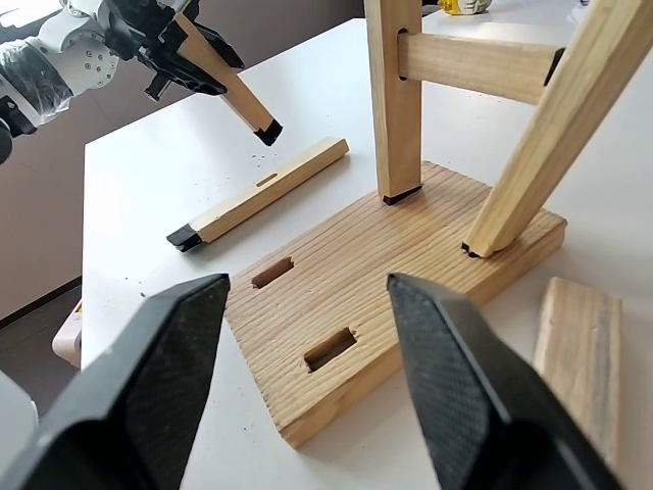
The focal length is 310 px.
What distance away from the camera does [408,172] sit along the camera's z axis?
262 mm

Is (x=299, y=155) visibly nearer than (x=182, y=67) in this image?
No

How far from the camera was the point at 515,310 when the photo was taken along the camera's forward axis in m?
0.205

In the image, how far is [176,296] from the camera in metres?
0.079

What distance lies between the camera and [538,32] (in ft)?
1.612

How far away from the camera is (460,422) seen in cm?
6.2

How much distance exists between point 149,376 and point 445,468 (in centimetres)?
6.6

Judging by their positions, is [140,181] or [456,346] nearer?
[456,346]

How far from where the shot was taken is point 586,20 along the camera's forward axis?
113mm

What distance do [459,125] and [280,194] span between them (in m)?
0.232

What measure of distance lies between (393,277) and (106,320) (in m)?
0.308

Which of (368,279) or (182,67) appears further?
(182,67)

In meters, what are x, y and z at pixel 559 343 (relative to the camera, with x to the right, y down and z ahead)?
(0.131, 0.044, 0.168)

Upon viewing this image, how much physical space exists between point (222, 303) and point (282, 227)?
23.5cm

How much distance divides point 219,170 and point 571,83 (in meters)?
0.414

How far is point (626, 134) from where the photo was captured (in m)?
0.288

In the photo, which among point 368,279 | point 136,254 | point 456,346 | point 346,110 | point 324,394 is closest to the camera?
point 456,346

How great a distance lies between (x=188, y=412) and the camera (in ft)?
0.250

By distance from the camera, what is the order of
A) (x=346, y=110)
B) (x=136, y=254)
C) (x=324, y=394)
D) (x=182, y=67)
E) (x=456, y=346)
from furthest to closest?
1. (x=346, y=110)
2. (x=136, y=254)
3. (x=182, y=67)
4. (x=324, y=394)
5. (x=456, y=346)

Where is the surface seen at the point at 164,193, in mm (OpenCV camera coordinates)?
(-221, -100, 446)

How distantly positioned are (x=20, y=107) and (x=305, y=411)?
379 millimetres

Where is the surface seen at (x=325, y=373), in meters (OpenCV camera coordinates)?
(0.004, 0.066, 0.186)

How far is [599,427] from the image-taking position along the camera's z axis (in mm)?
141
